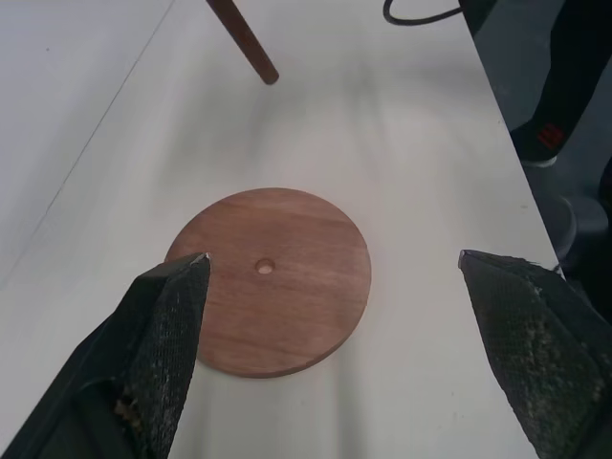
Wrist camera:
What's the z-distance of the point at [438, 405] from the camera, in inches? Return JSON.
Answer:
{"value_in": 8.2}
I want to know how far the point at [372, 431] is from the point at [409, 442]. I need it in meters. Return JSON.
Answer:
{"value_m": 0.020}
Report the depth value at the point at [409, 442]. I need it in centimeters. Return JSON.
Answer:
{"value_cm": 19.8}
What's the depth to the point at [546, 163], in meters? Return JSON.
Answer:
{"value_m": 1.108}
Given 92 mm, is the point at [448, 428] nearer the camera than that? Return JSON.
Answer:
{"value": false}
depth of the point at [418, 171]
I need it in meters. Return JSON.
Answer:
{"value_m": 0.310}
